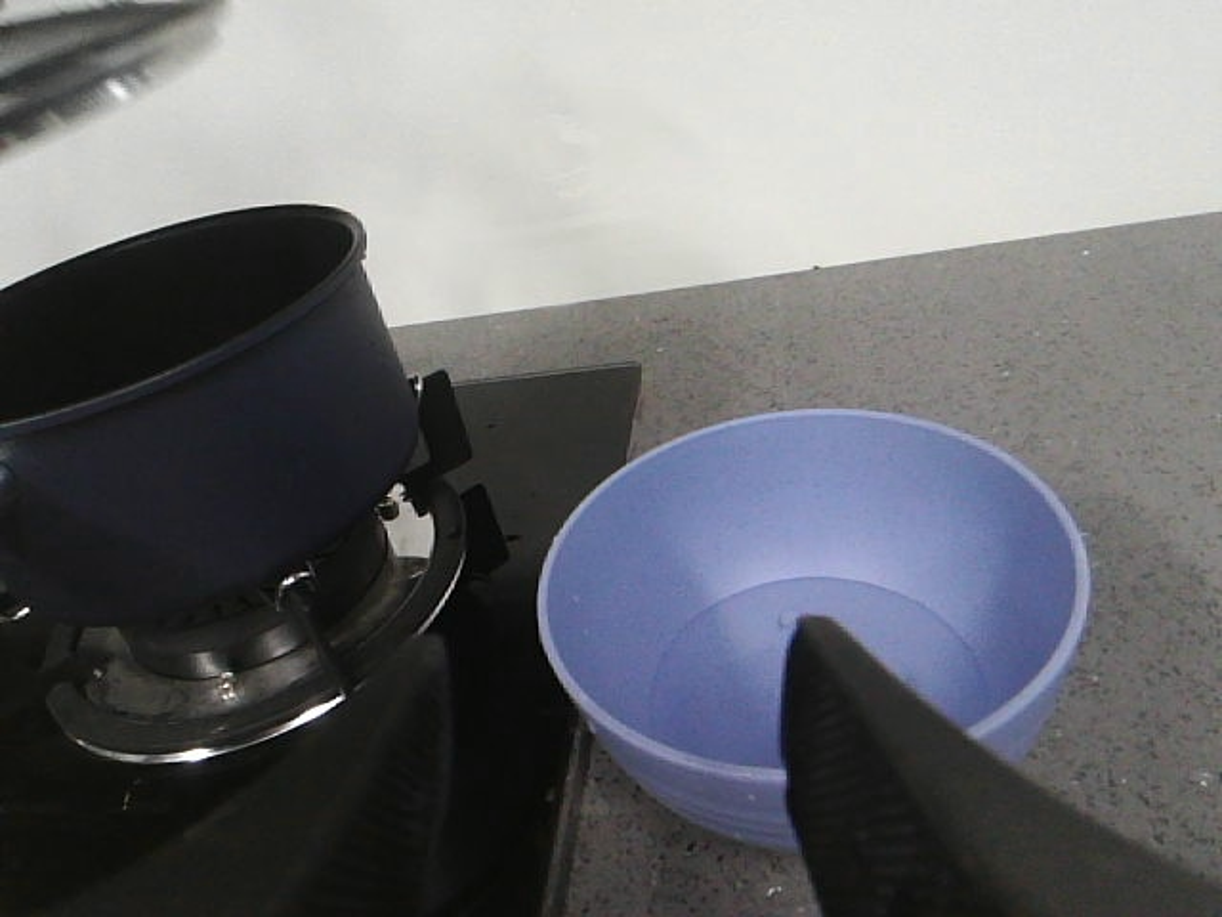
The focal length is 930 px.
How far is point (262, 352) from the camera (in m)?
0.284
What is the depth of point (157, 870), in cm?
6.8
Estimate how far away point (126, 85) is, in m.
0.263
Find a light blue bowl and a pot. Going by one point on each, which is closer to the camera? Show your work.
Light blue bowl: pixel (841, 554), depth ~ 33.7 cm
Pot: pixel (193, 440), depth ~ 27.9 cm
Depths: 27.9 < 33.7
Closer: pot
